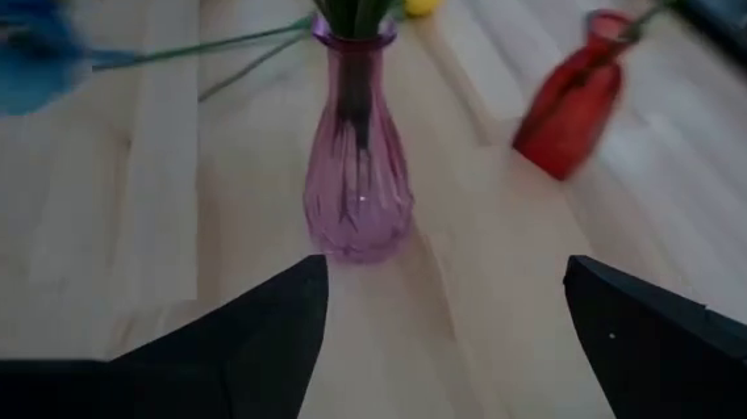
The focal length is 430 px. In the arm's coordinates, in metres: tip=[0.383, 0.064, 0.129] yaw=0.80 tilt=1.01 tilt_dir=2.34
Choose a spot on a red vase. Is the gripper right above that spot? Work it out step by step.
Red vase: at (560, 130)
Where the gripper would land: (420, 398)
Offset right in the image ≈ 0.100 m
Offset up in the image ≈ 0.170 m
Image right, in the arm's axes = (cos(yaw), sin(yaw)) = (cos(0.80), sin(0.80)) = (0.697, 0.717)
Image up, in the arm's axes = (-sin(yaw), cos(yaw)) = (-0.717, 0.697)
Move = offset right × image right + offset up × image up = 0.100 × (0.697, 0.717) + 0.170 × (-0.717, 0.697) = (-0.052, 0.190) m
Goal = tip + move = (0.383, 0.064) + (-0.052, 0.190) = (0.331, 0.254) m
Length of the move = √((-0.052)² + 0.190²) = 0.197 m
Lined up (within 0.02 m)? 0.197 ≥ 0.02, so no
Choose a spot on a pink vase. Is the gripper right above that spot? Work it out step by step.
Pink vase: at (359, 197)
Where the gripper would land: (420, 398)
Offset right in the image ≈ -0.035 m
Offset up in the image ≈ 0.090 m
Image right, in the arm's axes = (cos(yaw), sin(yaw)) = (cos(0.80), sin(0.80)) = (0.697, 0.717)
Image up, in the arm's axes = (-sin(yaw), cos(yaw)) = (-0.717, 0.697)
Move = offset right × image right + offset up × image up = -0.035 × (0.697, 0.717) + 0.090 × (-0.717, 0.697) = (-0.089, 0.038) m
Goal = tip + move = (0.383, 0.064) + (-0.089, 0.038) = (0.294, 0.102) m
Length of the move = √((-0.089)² + 0.038²) = 0.097 m
Lined up (within 0.02 m)? 0.097 ≥ 0.02, so no
